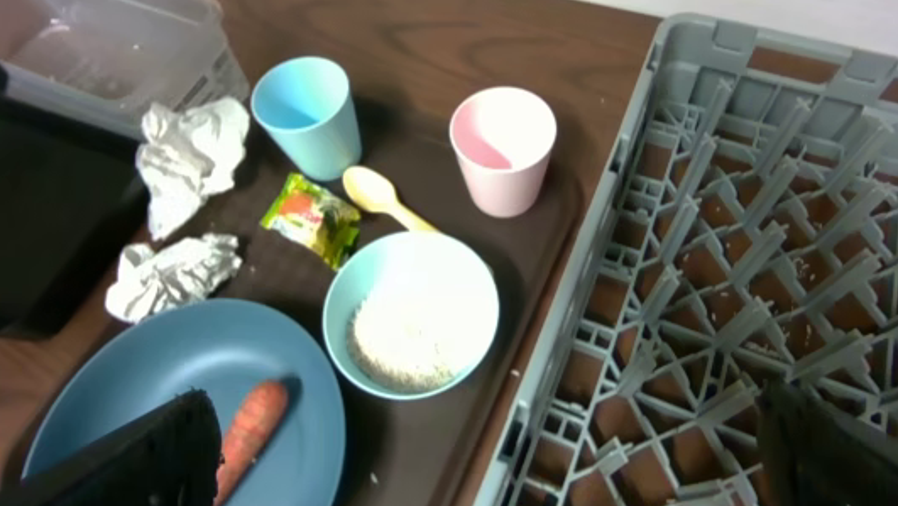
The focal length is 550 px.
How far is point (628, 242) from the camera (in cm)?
42.8
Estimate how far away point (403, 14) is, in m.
0.589
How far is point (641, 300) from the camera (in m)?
0.407
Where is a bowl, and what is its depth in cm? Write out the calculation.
Location: (420, 268)
Edges: (323, 315), (498, 315)
Span in the image = 498 - 323 = 175 px
Physical span ~ 12.1 cm
Distance = focal length * physical span / span in the image = 550 * 12.1 / 175 = 38.0 cm
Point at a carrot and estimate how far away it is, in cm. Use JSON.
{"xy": [262, 408], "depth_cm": 36.7}
